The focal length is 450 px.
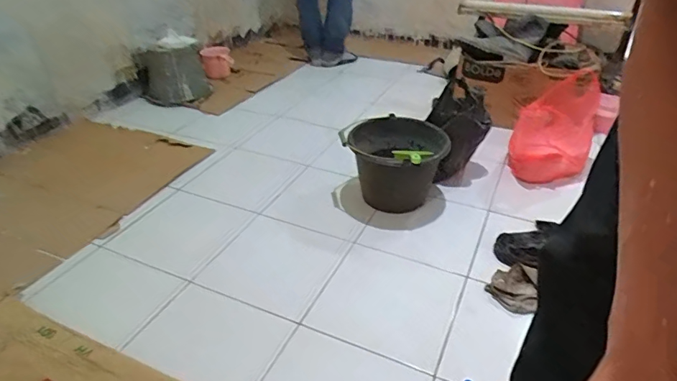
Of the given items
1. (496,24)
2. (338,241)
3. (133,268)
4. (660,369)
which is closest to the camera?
(660,369)

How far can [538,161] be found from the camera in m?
1.426

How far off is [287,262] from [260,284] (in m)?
0.107

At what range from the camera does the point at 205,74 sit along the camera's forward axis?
1.973 metres

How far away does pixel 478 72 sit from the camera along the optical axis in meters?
1.620

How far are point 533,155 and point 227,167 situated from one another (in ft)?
3.306

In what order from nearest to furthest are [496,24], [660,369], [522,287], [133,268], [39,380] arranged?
[660,369] → [39,380] → [522,287] → [133,268] → [496,24]

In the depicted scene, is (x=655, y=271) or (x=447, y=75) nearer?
(x=655, y=271)

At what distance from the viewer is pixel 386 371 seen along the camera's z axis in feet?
2.887

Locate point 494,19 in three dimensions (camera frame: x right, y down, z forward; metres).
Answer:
(0.584, -0.643, 1.707)

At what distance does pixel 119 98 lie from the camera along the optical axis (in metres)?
1.839

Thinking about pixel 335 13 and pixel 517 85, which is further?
pixel 335 13

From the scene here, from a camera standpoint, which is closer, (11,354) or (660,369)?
(660,369)

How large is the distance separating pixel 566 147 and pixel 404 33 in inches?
58.60

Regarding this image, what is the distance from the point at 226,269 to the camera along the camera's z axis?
122.8 centimetres

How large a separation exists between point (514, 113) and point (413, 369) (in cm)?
105.0

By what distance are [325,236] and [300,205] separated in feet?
0.440

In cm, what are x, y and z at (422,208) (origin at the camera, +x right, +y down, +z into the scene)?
(24.4, 5.1, 131.2)

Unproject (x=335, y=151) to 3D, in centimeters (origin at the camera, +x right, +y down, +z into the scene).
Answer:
(-0.8, -13.2, 153.6)

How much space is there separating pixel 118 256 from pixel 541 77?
4.828ft

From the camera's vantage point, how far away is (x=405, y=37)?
103.41 inches

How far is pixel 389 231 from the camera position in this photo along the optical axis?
1.237 meters

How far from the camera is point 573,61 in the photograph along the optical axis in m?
1.606
